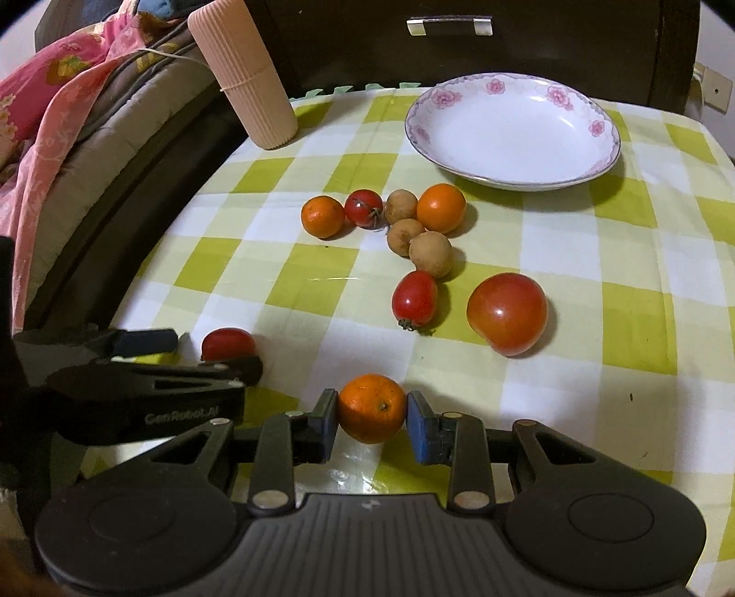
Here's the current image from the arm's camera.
> Tell me which is smaller in real life, the large round tomato located at (508,314) or the cherry tomato located at (364,208).
(A) the large round tomato
(B) the cherry tomato
(B) the cherry tomato
> From this view, does the plum tomato located at (415,299) appear wider than 0.04 m?
(A) Yes
(B) No
(B) No
> With the plum tomato located at (415,299) as the destination, does the small orange located at (372,413) travel closer to the camera or farther from the camera?
(A) farther
(B) closer
(A) farther
> Does the large round tomato located at (508,314) have to move farther from or closer to the camera to get to the white floral plate located at (512,133)?
(A) closer
(B) farther
(B) farther
> Which side of the large round tomato located at (508,314) is the cherry tomato located at (364,208) on in the image, left or right?
(A) left
(B) right
(A) left
> Judging by depth from the camera, is the large round tomato located at (508,314) closer or farther than the cherry tomato located at (364,208)?
(A) farther
(B) closer
(B) closer
